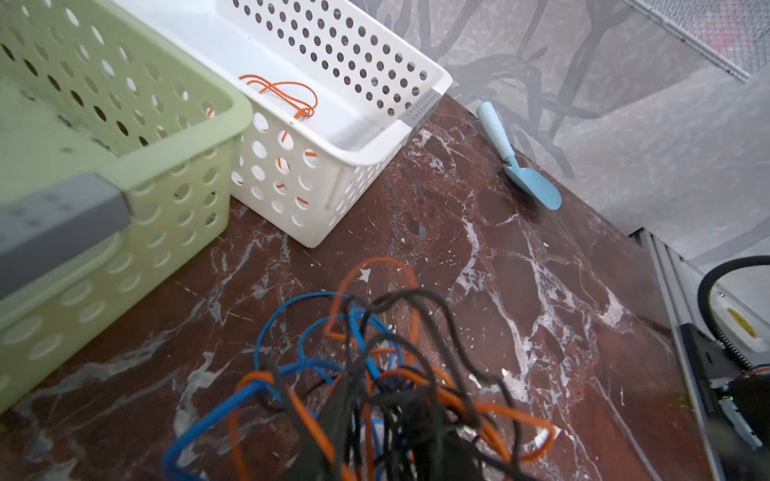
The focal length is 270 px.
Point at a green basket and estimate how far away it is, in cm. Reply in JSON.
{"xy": [121, 124], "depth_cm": 15.8}
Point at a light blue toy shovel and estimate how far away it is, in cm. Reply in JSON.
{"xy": [525, 177], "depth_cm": 39.1}
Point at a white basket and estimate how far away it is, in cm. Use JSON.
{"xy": [314, 42], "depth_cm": 29.6}
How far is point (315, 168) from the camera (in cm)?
13.6
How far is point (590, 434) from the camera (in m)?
0.194
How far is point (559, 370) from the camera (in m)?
0.217
